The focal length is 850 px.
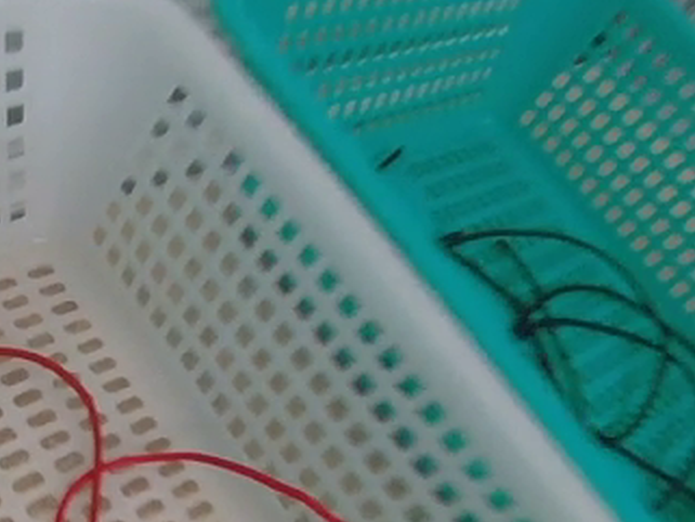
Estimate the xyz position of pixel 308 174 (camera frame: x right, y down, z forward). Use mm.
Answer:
(-13, -27, 269)

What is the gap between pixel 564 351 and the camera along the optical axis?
420mm

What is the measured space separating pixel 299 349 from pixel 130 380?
0.244 feet

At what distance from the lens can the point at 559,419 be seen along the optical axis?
0.249m

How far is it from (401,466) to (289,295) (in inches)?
2.59

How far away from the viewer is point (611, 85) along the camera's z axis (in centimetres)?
47.5

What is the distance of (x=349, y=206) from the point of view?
0.873ft

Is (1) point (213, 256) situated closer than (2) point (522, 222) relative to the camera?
Yes

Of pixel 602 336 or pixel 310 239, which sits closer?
pixel 310 239

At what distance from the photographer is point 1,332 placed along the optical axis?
298mm

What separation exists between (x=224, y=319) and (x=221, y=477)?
58 millimetres

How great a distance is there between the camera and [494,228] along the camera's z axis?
0.459 metres

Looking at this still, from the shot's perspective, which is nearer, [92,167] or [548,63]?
[92,167]

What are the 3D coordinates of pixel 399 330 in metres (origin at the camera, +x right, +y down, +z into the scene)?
(0.015, 0.021, 0.254)

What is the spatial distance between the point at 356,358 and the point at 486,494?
57 millimetres

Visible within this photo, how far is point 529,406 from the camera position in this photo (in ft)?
0.813

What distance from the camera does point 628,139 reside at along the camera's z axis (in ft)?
1.552
